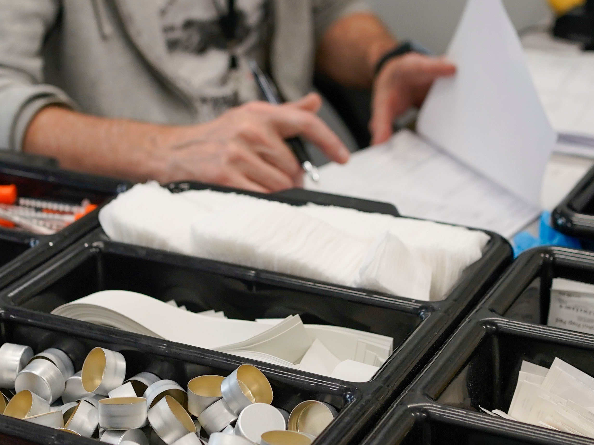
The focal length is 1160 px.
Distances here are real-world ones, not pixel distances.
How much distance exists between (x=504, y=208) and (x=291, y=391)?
21.1 inches

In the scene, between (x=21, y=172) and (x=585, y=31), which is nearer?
(x=21, y=172)

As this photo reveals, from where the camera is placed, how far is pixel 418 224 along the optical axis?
3.35ft

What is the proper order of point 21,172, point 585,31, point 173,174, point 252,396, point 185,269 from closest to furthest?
point 252,396 → point 185,269 → point 21,172 → point 173,174 → point 585,31

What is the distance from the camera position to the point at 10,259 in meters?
1.04

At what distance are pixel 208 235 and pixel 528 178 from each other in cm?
45

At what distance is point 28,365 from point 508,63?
2.28ft

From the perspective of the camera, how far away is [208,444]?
2.58ft

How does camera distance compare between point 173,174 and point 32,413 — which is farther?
point 173,174

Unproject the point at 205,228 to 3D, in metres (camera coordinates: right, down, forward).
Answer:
(-0.08, 0.00, 0.98)

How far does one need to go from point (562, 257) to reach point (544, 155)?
294 mm

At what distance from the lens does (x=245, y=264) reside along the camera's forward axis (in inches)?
38.2

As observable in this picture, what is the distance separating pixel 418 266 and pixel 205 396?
219 mm

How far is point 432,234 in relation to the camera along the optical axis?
0.99m

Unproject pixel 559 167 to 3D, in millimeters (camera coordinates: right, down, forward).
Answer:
(320, -68, 1417)

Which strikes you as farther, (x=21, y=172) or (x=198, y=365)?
(x=21, y=172)

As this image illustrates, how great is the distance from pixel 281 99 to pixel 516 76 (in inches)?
27.8

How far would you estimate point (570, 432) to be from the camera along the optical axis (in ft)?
2.54

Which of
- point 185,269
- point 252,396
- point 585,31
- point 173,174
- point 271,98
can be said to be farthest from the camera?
point 585,31

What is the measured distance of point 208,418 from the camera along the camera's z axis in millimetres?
803

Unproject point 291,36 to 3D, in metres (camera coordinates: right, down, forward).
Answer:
(-0.01, -0.32, 1.99)

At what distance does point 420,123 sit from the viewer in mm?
1529

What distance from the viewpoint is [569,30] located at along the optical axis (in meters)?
1.94
